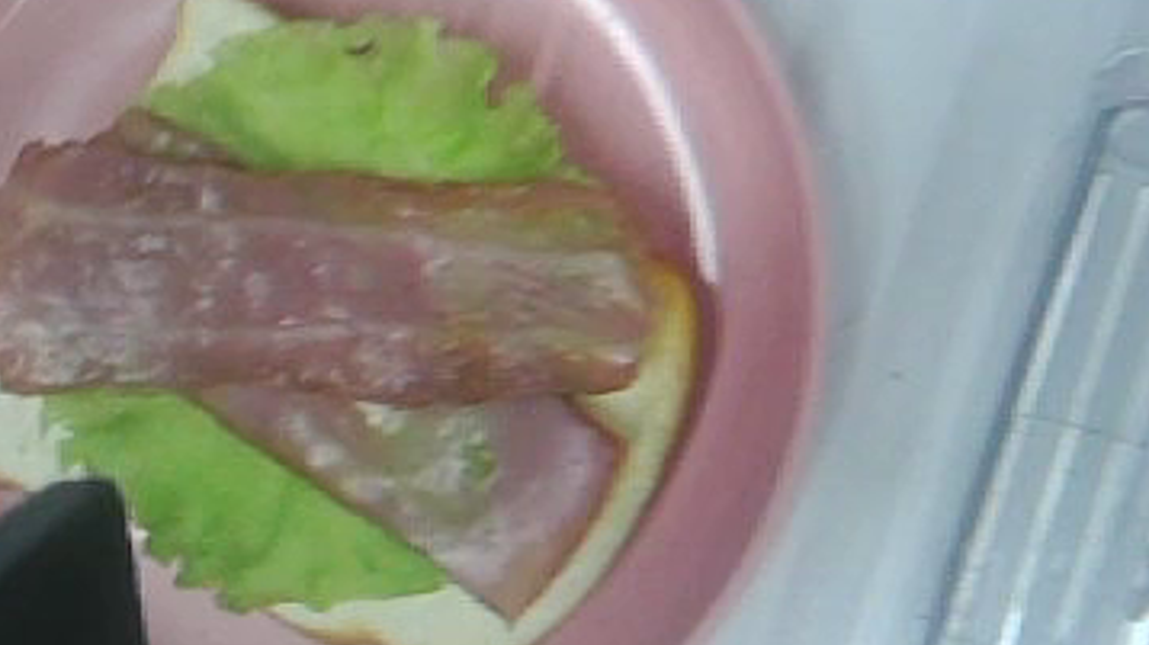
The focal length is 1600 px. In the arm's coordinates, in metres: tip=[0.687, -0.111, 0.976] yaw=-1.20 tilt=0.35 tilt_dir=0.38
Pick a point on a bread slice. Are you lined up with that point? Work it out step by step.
Bread slice: pixel (1, 441)
Where the gripper would land: (668, 285)
Error right in the picture ≈ -0.132 m
Error up in the picture ≈ -0.031 m
Picture right, in the arm's axes = (cos(yaw), sin(yaw)) = (cos(-1.20), sin(-1.20)) = (0.362, -0.932)
Picture up, in the arm's axes = (-sin(yaw), cos(yaw)) = (0.932, 0.362)
Move = error right × picture right + error up × picture up = -0.132 × (0.362, -0.932) + (-0.031) × (0.932, 0.362) = (-0.077, 0.112) m
Target = tip + move = (0.687, -0.111) + (-0.077, 0.112) = (0.610, 0.001) m
Length of the move = √((-0.077)² + 0.112²) = 0.136 m
Lined up (within 0.02 m)? 0.136 ≥ 0.02, so no
